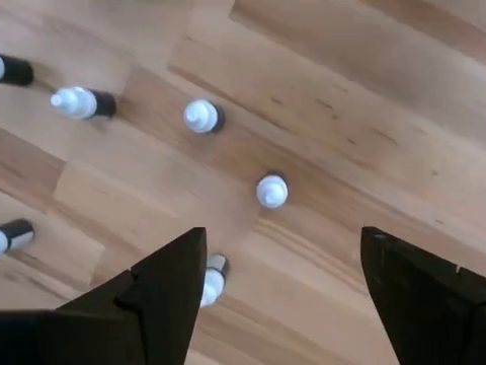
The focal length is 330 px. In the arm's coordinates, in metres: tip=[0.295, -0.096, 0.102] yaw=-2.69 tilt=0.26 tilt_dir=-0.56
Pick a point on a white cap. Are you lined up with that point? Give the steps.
White cap: pixel (272, 186)
Where the gripper would land: (295, 190)
Error right in the picture ≈ -0.012 m
Error up in the picture ≈ 0.008 m
Picture right, in the arm's axes = (cos(yaw), sin(yaw)) = (cos(-2.69), sin(-2.69)) = (-0.900, -0.436)
Picture up, in the arm's axes = (-sin(yaw), cos(yaw)) = (0.436, -0.900)
Move = error right × picture right + error up × picture up = -0.012 × (-0.900, -0.436) + 0.008 × (0.436, -0.900) = (0.014, -0.002) m
Goal = tip + move = (0.295, -0.096) + (0.014, -0.002) = (0.309, -0.098) m
Length of the move = √(0.014² + (-0.002)²) = 0.014 m
Lined up (within 0.02 m)? 0.014 < 0.02, so yes
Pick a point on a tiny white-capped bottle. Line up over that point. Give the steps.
Tiny white-capped bottle: pixel (83, 102)
Where the gripper would land: (295, 190)
Error right in the picture ≈ -0.120 m
Error up in the picture ≈ 0.054 m
Picture right, in the arm's axes = (cos(yaw), sin(yaw)) = (cos(-2.69), sin(-2.69)) = (-0.900, -0.436)
Picture up, in the arm's axes = (-sin(yaw), cos(yaw)) = (0.436, -0.900)
Move = error right × picture right + error up × picture up = -0.120 × (-0.900, -0.436) + 0.054 × (0.436, -0.900) = (0.132, 0.004) m
Goal = tip + move = (0.295, -0.096) + (0.132, 0.004) = (0.427, -0.092) m
Length of the move = √(0.132² + 0.004²) = 0.132 m
Lined up before the move (within 0.02 m)? 0.132 ≥ 0.02, so no
